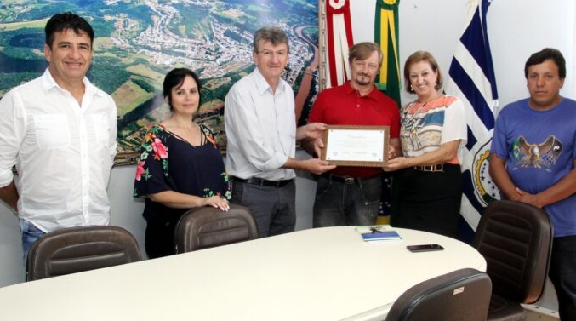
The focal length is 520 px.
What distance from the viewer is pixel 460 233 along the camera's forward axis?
3.76m

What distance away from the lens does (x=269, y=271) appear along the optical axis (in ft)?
6.74

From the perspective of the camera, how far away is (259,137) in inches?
128

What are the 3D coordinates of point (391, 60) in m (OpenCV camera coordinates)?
(0.81, -0.78, 4.02)

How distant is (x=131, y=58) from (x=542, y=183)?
2.61 metres

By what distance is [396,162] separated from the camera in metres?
3.29

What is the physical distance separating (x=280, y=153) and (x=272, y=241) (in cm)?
93

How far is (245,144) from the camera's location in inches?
129

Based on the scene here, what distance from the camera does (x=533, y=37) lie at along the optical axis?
3579 millimetres

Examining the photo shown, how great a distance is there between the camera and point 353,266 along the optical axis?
2.11 metres

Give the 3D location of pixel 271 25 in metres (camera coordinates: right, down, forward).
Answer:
(-0.12, -1.02, 3.95)

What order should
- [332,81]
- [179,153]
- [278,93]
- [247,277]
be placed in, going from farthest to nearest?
1. [332,81]
2. [278,93]
3. [179,153]
4. [247,277]

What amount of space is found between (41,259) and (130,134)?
1.35 meters

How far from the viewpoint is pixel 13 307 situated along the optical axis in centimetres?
170

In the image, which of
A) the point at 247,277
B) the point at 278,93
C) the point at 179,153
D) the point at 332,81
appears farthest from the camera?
the point at 332,81

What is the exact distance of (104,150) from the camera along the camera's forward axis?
2747 millimetres

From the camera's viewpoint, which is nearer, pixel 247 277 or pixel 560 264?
pixel 247 277

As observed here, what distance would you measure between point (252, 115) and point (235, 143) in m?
0.24

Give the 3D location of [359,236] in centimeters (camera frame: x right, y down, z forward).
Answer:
(36, 38, 258)

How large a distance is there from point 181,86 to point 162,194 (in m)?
0.63

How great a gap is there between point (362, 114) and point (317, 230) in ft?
3.61

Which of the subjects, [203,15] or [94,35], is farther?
[203,15]

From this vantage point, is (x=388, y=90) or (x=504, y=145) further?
(x=388, y=90)
